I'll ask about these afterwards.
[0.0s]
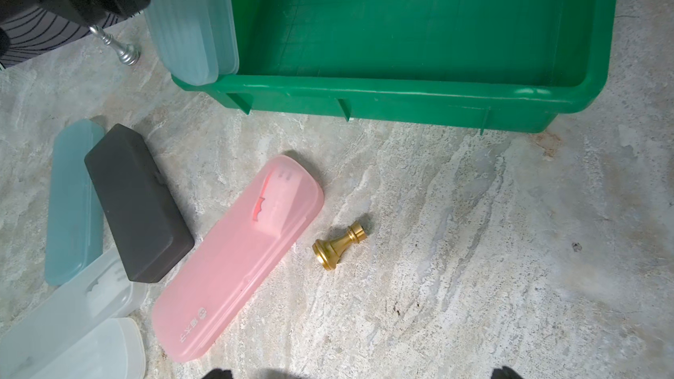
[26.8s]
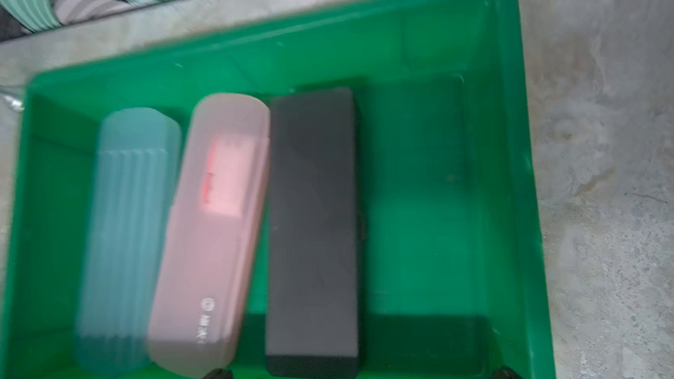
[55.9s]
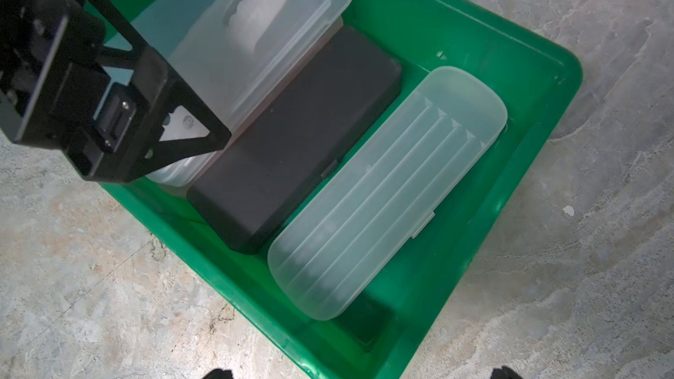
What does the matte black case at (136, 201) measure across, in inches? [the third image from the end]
3.0 in

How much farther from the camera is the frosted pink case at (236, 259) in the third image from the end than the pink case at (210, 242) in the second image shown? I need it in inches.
1.4 in

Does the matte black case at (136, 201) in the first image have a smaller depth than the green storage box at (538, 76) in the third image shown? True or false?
False

